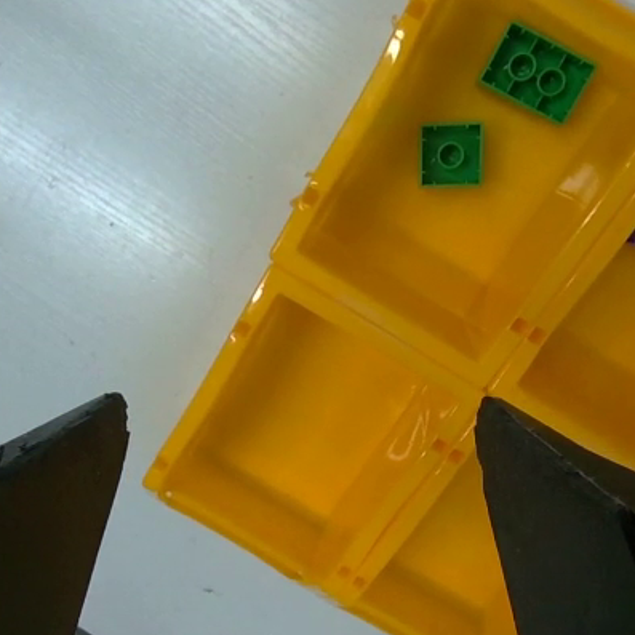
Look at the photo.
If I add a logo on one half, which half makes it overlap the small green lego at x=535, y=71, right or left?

right

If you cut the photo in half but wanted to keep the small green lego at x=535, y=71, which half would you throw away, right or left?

left

